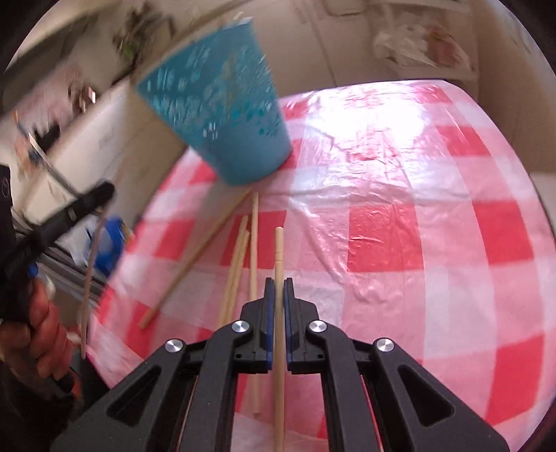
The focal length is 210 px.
Need to know how much deeper the cloth seen at <382, 226> is than the surface at <271, 318>. In centimetres, please. Use a full sentence. The offset in depth of the cloth seen at <382, 226> relative to the surface at <271, 318> is 5.8 cm.
Is the surface at <141, 299> set back farther from the camera than the surface at <130, 364>? True or false? True.
At what distance from the camera does the surface at <408, 290> appear (centimetres)? Use a full sentence. Measured from the camera, the surface at <408, 290> is 11.5 cm away.
